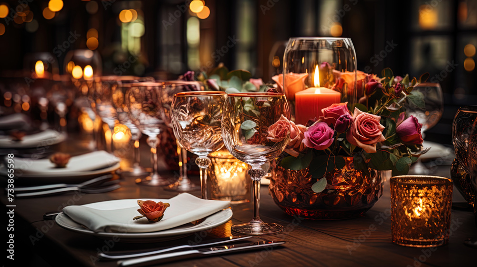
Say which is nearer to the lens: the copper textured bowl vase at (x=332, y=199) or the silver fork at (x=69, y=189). The copper textured bowl vase sits closer.
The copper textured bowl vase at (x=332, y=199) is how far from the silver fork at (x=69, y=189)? Just about 0.52 m.
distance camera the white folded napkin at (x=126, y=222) Roughly 1.06 m from the viewpoint.
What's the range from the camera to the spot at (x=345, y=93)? I'd say 1.22 m.
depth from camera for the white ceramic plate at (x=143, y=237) Estimated at 0.99 m.
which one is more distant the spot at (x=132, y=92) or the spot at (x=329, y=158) The more distant is the spot at (x=132, y=92).
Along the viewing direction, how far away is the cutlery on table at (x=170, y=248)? I'd estimate 0.96 m.
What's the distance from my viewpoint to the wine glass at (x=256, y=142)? 1.04 m from the camera.
